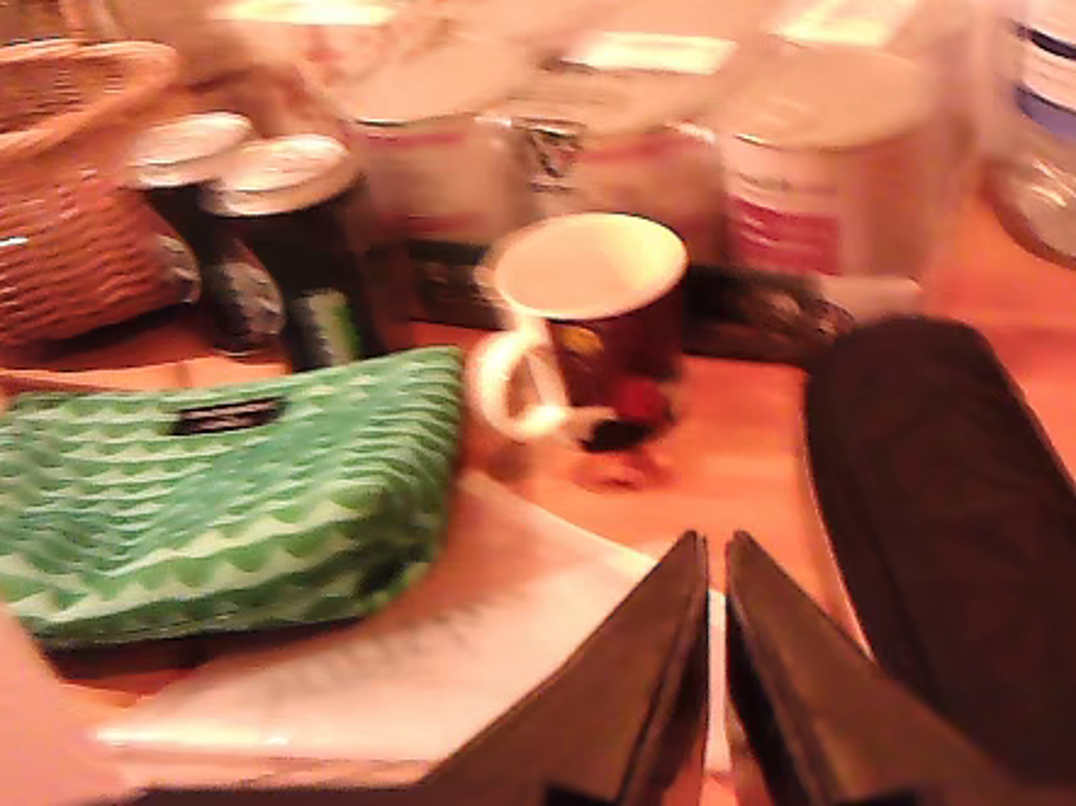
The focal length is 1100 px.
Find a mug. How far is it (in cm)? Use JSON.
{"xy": [587, 286], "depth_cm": 49.5}
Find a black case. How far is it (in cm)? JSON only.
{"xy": [992, 595], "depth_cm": 34.7}
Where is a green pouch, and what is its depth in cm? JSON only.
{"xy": [283, 500], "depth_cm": 40.4}
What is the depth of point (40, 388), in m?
0.57
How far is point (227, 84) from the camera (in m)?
0.70
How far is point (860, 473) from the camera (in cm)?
40.3
